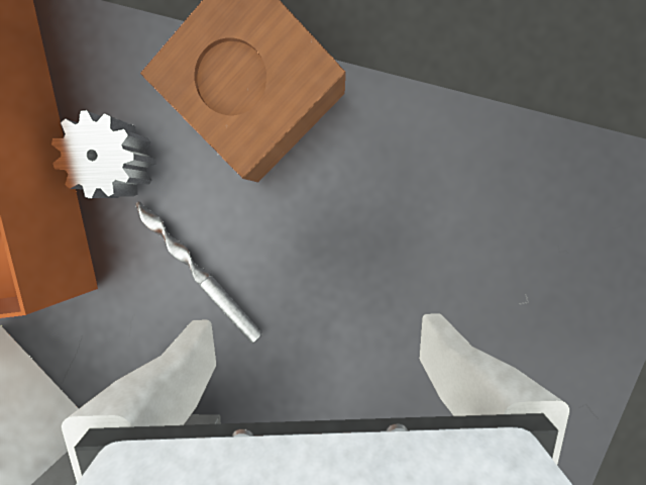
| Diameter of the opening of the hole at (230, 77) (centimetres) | 3.5 cm |
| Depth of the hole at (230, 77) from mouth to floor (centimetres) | 0.3 cm |
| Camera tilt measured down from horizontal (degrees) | 82 degrees |
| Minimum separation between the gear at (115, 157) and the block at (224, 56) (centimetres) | 2.9 cm |
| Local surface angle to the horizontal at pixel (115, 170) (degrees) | 0 degrees |
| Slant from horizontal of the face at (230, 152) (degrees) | 0 degrees |
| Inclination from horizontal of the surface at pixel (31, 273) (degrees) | 90 degrees |
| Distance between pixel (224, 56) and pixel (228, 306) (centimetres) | 13.4 cm |
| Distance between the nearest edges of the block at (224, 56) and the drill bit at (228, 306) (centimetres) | 5.7 cm |
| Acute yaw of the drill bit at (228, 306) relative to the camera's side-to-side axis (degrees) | 50 degrees |
